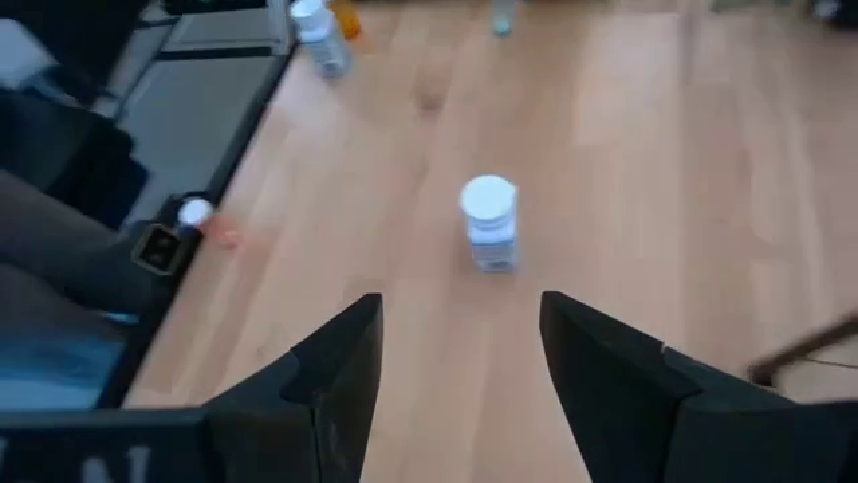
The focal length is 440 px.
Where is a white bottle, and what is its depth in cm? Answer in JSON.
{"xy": [489, 193], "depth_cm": 32.1}
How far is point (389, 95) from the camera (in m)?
0.516
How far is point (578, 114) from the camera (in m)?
0.441
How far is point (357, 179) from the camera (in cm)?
46.7
